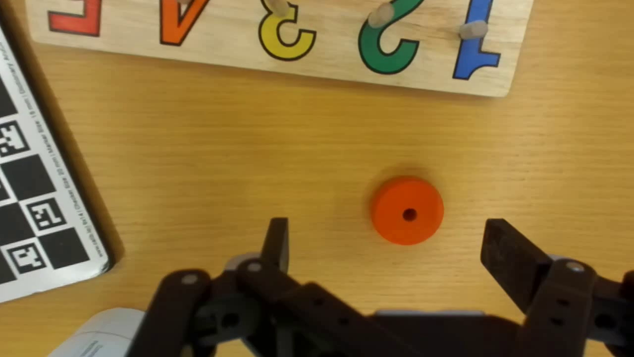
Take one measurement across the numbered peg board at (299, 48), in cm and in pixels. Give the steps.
True size ≈ 19.1 cm
Endpoints: (86, 48), (519, 48)
Apparent size = 519 - 86 = 433 px
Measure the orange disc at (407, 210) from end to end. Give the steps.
True size ≈ 3.7 cm
Endpoints: (371, 210), (443, 210)
Apparent size = 443 - 371 = 72 px
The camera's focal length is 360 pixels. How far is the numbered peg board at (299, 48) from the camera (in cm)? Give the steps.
Depth = focal length · true size / apparent size = 360 · 19.1 / 433 = 15.9 cm
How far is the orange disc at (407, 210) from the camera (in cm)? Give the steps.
Depth = focal length · true size / apparent size = 360 · 3.7 / 72 = 18.5 cm
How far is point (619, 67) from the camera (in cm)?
17.6
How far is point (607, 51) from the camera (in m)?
0.174
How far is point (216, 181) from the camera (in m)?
0.190
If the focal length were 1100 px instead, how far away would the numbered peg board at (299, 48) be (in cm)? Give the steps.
Depth = focal length · true size / apparent size = 1100 · 19.1 / 433 = 48.5 cm
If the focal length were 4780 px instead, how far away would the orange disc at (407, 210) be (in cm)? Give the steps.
Depth = focal length · true size / apparent size = 4780 · 3.7 / 72 = 245.6 cm
